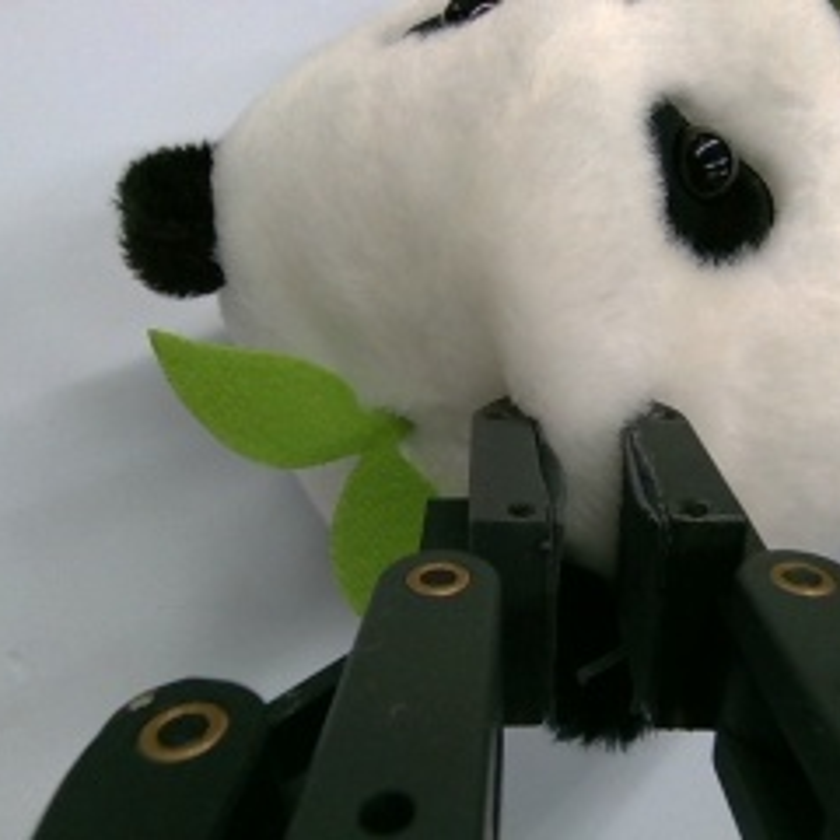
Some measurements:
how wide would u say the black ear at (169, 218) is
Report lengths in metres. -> 0.015 metres
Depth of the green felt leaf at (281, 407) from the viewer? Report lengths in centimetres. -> 12.5 centimetres
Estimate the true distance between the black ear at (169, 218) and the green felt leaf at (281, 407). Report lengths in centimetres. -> 3.6 centimetres
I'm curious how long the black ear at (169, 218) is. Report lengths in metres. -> 0.026 metres
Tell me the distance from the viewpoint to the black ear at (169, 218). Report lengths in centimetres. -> 12.4 centimetres
